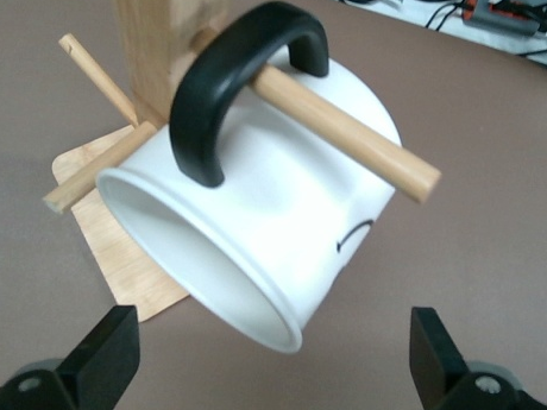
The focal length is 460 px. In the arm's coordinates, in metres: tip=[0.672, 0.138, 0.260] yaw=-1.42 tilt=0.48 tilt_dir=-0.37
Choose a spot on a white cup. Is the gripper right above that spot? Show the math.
White cup: pixel (258, 245)
Where the gripper would land: (269, 331)
Offset right in the picture ≈ -0.011 m
Offset up in the picture ≈ 0.025 m
Picture right, in the arm's axes = (cos(yaw), sin(yaw)) = (cos(-1.42), sin(-1.42)) = (0.150, -0.989)
Picture up, in the arm's axes = (-sin(yaw), cos(yaw)) = (0.989, 0.150)
Move = offset right × picture right + offset up × picture up = -0.011 × (0.150, -0.989) + 0.025 × (0.989, 0.150) = (0.023, 0.015) m
New position = tip + move = (0.672, 0.138) + (0.023, 0.015) = (0.695, 0.153) m
Distance to move = √(0.023² + 0.015²) = 0.027 m
Lined up (within 0.02 m)? 0.027 ≥ 0.02, so no
